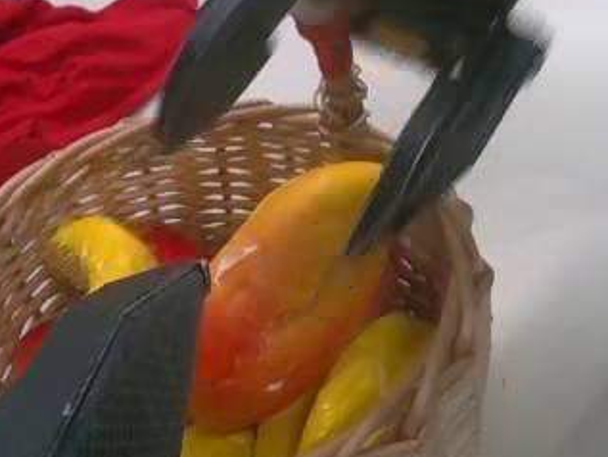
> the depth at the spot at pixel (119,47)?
~60.2 cm
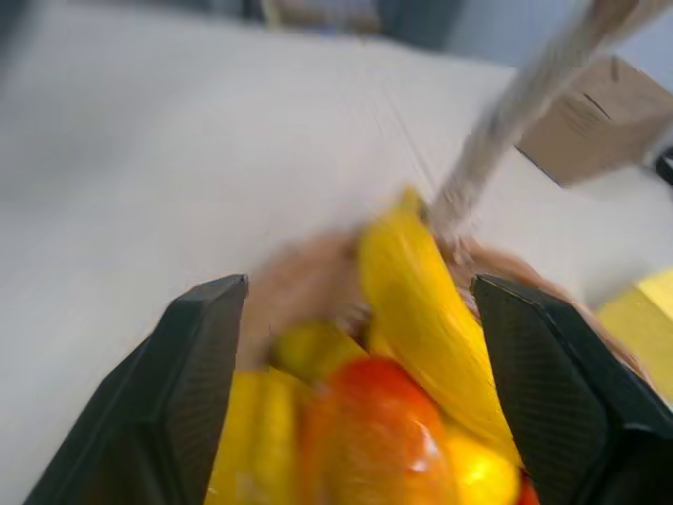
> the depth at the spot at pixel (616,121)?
~44.4 cm
